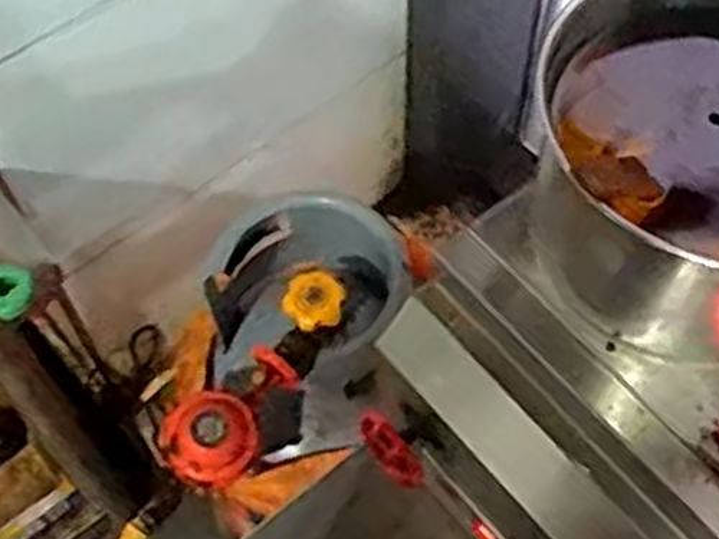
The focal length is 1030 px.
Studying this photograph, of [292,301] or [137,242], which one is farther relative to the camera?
[137,242]

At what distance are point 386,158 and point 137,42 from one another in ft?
1.532

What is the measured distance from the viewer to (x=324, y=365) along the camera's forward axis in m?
0.891

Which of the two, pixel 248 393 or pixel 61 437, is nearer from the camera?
pixel 248 393

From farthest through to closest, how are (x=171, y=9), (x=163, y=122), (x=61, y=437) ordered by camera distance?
(x=61, y=437) → (x=163, y=122) → (x=171, y=9)

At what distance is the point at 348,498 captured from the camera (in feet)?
2.505

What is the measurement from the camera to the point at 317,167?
1.195m

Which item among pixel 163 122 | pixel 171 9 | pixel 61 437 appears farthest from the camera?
pixel 61 437

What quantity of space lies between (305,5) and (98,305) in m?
0.402

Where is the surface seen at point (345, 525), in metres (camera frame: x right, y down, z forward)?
(-0.010, 0.187, 0.759)

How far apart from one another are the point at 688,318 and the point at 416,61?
0.678 m

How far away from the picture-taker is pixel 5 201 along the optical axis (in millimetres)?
943

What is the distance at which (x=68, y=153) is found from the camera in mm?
947

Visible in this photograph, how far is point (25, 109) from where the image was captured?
876 mm

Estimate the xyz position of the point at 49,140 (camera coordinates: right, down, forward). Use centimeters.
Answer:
(-27.8, -11.6, 92.0)

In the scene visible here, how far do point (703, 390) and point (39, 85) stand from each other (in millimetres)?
595

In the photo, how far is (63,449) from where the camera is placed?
1.249 meters

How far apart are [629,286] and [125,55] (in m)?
0.528

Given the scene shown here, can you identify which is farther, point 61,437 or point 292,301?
point 61,437

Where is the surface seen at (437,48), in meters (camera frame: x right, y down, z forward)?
(0.089, -0.254, 1.166)

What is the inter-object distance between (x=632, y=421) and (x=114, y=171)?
2.017ft

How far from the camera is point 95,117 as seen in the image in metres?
0.935

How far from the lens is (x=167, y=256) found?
1.138 m
